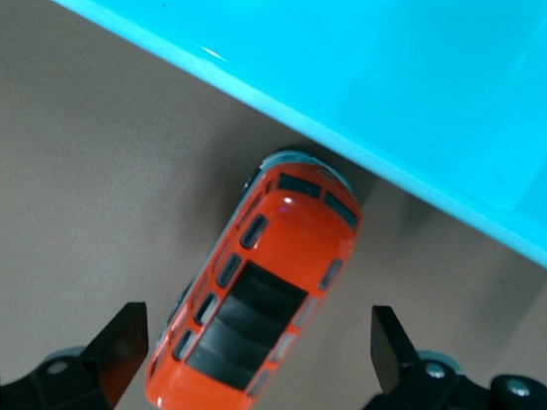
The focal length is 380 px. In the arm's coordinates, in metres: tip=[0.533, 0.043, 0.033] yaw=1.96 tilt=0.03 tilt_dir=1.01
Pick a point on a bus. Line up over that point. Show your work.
Bus: at (267, 277)
Where the gripper would land: (262, 313)
Offset right in the picture ≈ 0.003 m
Offset up in the picture ≈ 0.023 m
Picture right, in the arm's axes = (cos(yaw), sin(yaw)) = (cos(1.96), sin(1.96)) = (-0.379, 0.925)
Picture up, in the arm's axes = (-sin(yaw), cos(yaw)) = (-0.925, -0.379)
Move = offset right · picture right + offset up · picture up = 0.003 · (-0.379, 0.925) + 0.023 · (-0.925, -0.379) = (-0.022, -0.006) m
Goal = tip + move = (0.533, 0.043) + (-0.022, -0.006) = (0.511, 0.037) m
Distance to move = √((-0.022)² + (-0.006)²) = 0.023 m
Lined up to begin with (within 0.02 m)? 0.023 ≥ 0.02, so no
